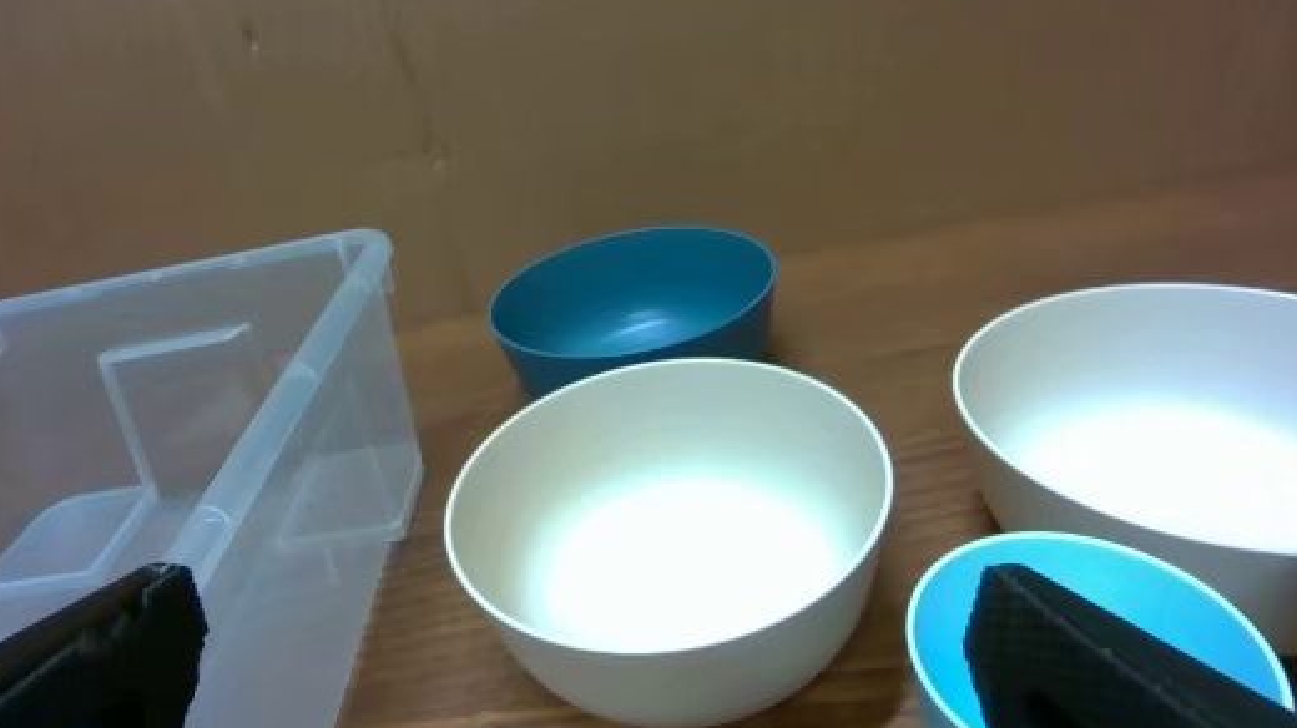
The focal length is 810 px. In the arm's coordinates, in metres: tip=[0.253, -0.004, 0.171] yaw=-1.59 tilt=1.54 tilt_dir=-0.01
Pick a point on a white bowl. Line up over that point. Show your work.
White bowl: pixel (672, 502)
Spot straight below the gripper: below the image
Gap right in the image ≈ 0.009 m
Gap up in the image ≈ 0.232 m
Image right, in the arm's axes = (cos(yaw), sin(yaw)) = (cos(-1.59), sin(-1.59)) = (-0.019, -1.000)
Image up, in the arm's axes = (-sin(yaw), cos(yaw)) = (1.000, -0.019)
Move = gap right × image right + gap up × image up = 0.009 × (-0.019, -1.000) + 0.232 × (1.000, -0.019) = (0.232, -0.013) m
Goal = tip + move = (0.253, -0.004) + (0.232, -0.013) = (0.485, -0.017) m
Distance to move = √(0.232² + (-0.013)²) = 0.232 m
Lined up already (within 0.02 m)? 0.232 ≥ 0.02, so no
